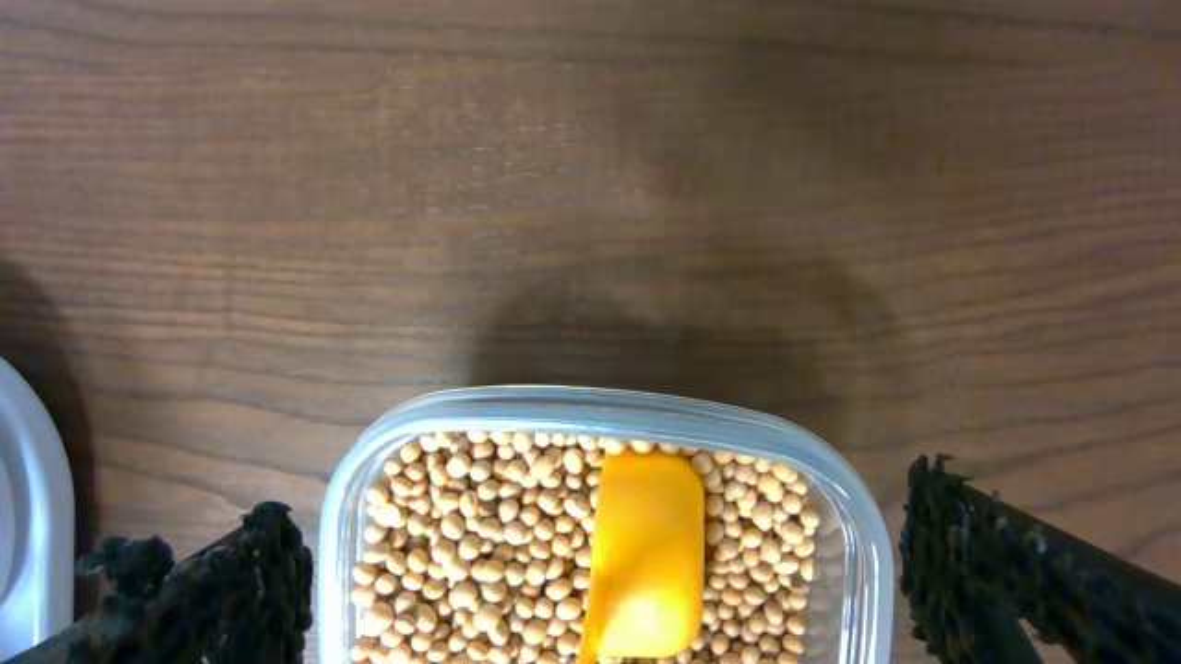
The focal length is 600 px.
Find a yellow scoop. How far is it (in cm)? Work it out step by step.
Position in the image: (641, 624)
Edge pixels: (592, 554), (702, 568)
Span in pixels = √((702 − 592)² + (568 − 554)²) = 111 px
Real span ≈ 3.2 cm
Depth = focal length × real span / span in pixels = 600 × 3.2 / 111 = 17.3 cm
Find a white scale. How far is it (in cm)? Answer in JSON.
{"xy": [34, 469], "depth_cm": 23.9}
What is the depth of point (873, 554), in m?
0.157
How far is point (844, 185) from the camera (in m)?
0.217
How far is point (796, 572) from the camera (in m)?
0.188
